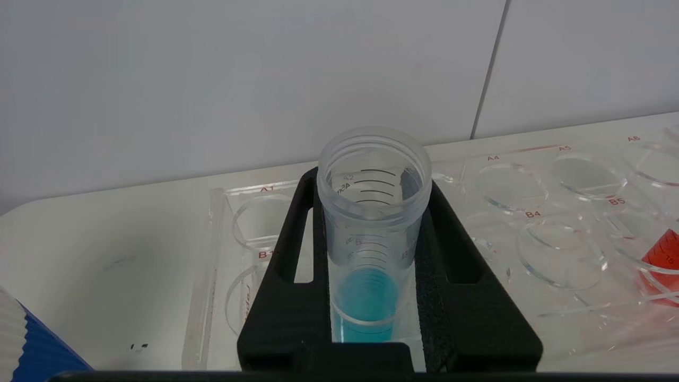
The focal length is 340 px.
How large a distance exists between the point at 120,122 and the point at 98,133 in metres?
0.02

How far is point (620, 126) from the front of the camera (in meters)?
0.30

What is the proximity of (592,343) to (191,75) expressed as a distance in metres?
0.27

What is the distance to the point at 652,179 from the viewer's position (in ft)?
0.83

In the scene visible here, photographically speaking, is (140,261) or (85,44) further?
(140,261)

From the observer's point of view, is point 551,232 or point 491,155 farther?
point 491,155

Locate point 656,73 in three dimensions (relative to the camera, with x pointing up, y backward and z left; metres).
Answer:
(0.095, -0.281, -0.265)

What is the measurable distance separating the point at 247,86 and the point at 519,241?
20.1cm

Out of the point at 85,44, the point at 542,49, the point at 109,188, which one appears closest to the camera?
the point at 85,44

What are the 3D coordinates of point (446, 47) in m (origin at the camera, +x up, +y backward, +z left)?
(0.096, -0.233, -0.076)

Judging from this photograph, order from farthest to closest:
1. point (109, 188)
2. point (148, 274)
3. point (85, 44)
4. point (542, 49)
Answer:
point (109, 188) > point (542, 49) > point (148, 274) > point (85, 44)

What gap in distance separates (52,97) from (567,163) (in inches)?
14.57

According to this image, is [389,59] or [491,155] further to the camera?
[491,155]

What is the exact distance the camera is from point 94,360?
18.6cm

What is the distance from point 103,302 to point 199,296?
60 millimetres

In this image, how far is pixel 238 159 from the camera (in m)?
0.27

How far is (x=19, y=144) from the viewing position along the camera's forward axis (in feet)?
0.77

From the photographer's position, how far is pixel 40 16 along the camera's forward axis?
0.600 feet

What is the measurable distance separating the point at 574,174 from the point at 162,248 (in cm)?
30.8

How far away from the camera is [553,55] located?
0.25m

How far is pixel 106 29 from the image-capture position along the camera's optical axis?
0.631 ft

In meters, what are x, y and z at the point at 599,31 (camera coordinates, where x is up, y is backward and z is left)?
(0.113, -0.242, -0.188)

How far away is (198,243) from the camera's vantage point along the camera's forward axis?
0.24m
